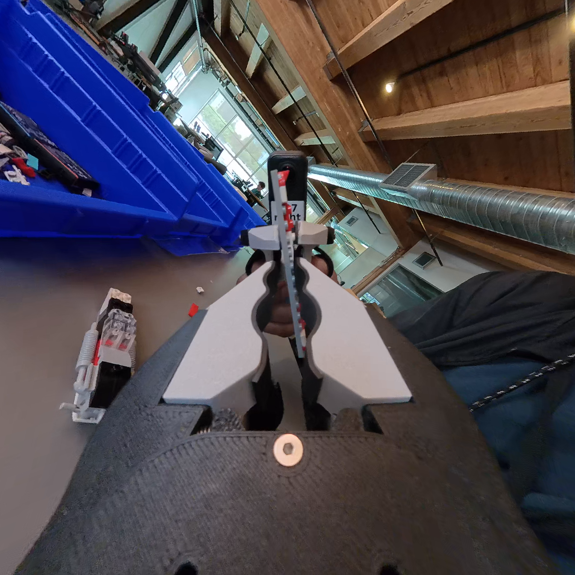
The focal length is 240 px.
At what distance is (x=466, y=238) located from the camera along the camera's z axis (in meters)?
4.326

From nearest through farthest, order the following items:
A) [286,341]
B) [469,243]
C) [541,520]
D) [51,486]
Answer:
[51,486] < [541,520] < [286,341] < [469,243]

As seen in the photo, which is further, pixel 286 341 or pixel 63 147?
pixel 286 341

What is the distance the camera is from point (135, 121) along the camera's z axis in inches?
11.12

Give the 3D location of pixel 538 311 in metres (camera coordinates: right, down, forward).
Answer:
(0.296, 0.028, 0.285)

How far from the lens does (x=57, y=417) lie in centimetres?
12.1

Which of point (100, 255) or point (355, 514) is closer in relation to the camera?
point (355, 514)

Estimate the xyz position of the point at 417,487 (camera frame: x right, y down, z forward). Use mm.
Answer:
(24, 37, 45)

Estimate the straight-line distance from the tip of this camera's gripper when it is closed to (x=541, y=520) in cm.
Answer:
27.9

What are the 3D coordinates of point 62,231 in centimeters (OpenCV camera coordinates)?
(-15.9, -4.0, 17.1)

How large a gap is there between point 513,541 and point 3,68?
517mm

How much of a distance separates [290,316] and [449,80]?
159.63 inches

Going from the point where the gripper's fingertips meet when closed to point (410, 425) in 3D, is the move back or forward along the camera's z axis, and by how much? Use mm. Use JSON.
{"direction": "back", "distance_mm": 94}

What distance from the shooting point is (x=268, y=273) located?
0.389 ft

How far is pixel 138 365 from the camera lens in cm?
17.7

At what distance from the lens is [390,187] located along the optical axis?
11.845 feet

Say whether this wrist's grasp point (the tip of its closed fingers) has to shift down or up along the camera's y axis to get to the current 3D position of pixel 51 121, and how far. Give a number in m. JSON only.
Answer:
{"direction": "up", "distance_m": 0.176}

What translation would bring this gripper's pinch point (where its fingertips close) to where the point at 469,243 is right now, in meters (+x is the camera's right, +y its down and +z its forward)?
(3.209, -0.763, 4.103)

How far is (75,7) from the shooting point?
1675 millimetres

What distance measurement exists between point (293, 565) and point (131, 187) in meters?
0.356

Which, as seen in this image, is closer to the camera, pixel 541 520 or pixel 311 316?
pixel 311 316

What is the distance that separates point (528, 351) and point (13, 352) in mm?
423

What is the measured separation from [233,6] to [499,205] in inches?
234.08

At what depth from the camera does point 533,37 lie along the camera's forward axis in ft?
6.615

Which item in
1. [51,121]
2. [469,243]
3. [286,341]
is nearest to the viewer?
[51,121]

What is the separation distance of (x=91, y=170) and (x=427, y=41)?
13.174 ft

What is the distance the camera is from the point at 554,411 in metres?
0.218
